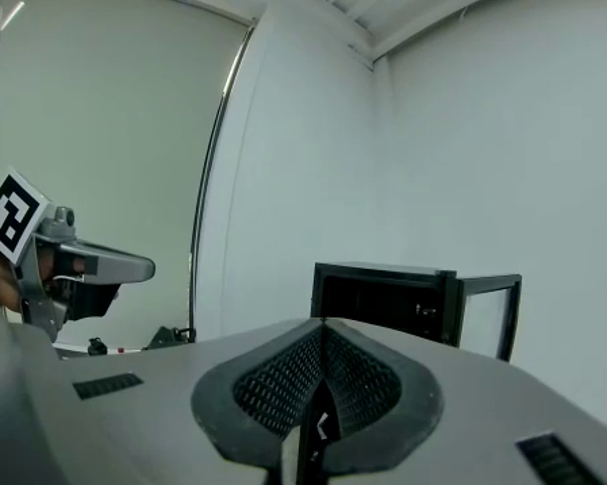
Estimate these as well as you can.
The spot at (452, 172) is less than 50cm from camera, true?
nope

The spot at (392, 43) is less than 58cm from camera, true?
nope

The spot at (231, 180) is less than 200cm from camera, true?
yep

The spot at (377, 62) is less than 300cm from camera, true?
yep

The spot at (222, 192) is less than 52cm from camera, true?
nope

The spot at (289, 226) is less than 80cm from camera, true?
nope

